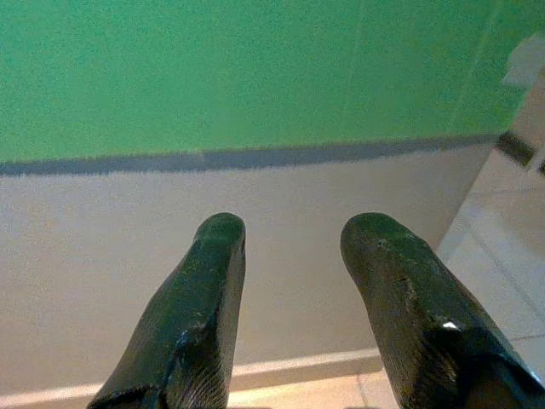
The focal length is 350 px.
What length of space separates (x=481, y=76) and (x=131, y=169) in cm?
35.3

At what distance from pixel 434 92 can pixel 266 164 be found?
180 millimetres

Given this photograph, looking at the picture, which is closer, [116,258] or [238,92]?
[238,92]

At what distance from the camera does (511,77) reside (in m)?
0.334

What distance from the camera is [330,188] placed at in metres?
0.399

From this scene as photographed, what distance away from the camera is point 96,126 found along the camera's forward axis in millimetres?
305

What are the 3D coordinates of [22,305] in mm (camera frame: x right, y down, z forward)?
(-346, 144, 480)

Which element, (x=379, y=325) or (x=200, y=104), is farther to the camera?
(x=200, y=104)

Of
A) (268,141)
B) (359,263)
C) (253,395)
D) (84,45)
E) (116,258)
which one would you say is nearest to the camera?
(359,263)

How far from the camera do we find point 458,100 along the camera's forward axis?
0.342 meters

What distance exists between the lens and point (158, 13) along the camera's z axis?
0.829 feet

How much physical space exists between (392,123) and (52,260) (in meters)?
0.426

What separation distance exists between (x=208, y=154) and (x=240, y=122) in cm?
4.9

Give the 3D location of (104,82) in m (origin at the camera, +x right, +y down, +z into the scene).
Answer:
(-0.136, -0.098, 0.280)

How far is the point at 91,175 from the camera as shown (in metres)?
0.345

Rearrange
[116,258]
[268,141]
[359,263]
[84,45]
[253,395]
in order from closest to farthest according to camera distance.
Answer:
[359,263], [84,45], [268,141], [116,258], [253,395]

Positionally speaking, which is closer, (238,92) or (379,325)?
(379,325)

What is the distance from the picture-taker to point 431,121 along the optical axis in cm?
35.5

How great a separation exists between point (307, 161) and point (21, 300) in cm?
43.2

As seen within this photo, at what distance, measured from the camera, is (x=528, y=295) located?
0.839 metres

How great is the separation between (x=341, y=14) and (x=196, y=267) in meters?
0.267

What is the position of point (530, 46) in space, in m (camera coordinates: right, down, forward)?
(0.238, -0.143, 0.315)

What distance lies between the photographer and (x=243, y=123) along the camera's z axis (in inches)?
12.74
